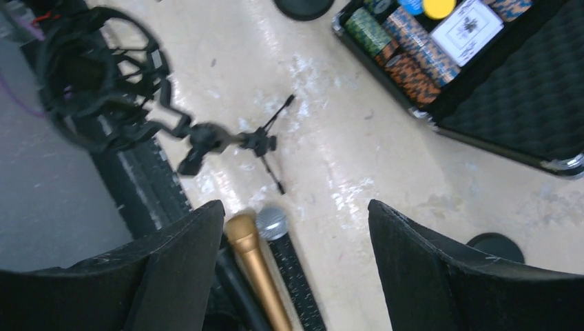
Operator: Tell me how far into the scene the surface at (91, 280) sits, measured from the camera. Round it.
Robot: 2 inches
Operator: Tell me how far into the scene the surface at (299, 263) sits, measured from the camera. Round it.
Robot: 19 inches
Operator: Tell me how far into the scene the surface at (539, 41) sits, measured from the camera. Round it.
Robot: 17 inches
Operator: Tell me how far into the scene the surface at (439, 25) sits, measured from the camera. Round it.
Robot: 18 inches
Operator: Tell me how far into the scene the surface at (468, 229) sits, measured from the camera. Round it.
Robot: 20 inches
